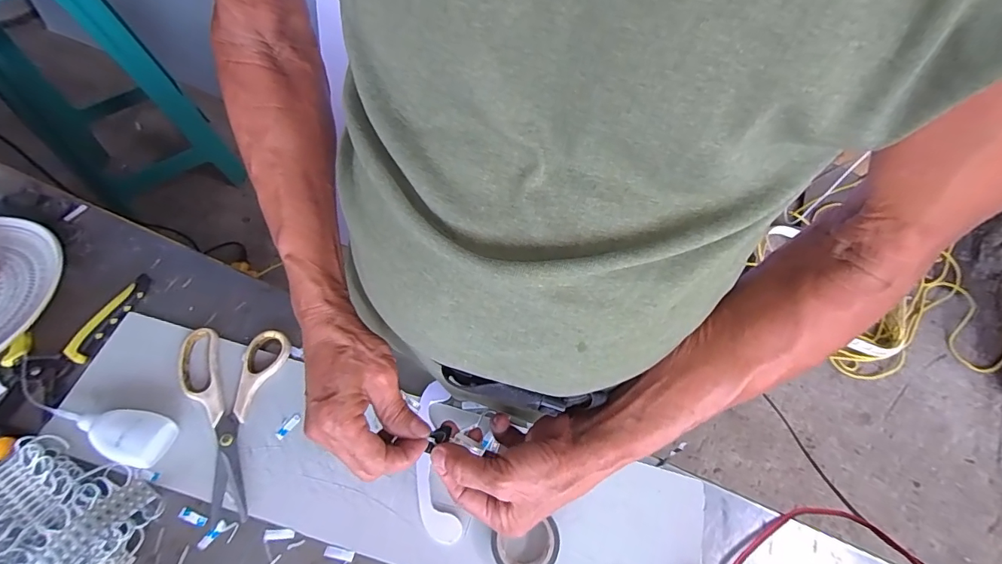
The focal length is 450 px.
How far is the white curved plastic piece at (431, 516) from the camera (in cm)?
41.7
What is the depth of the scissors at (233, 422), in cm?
42.5
